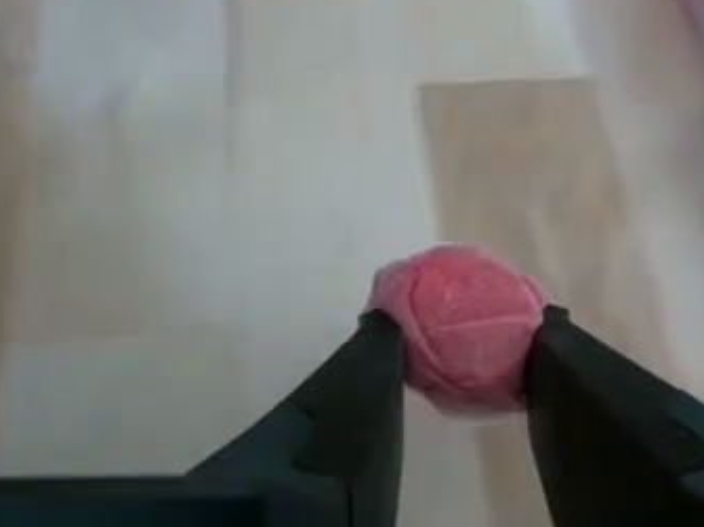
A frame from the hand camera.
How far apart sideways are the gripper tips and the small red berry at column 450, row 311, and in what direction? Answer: left 0.2 centimeters
